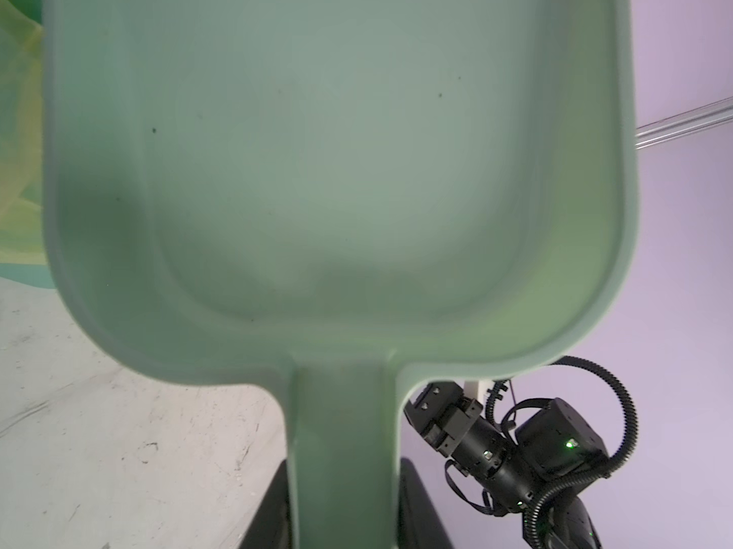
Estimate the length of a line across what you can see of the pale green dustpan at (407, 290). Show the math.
Real size ≈ 12.7 cm
Endpoints: (60, 290), (615, 290)
Size in the image = 615 − 60 = 555 px
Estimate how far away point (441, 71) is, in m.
0.097
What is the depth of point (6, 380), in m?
0.280
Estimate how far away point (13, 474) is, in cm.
27.5
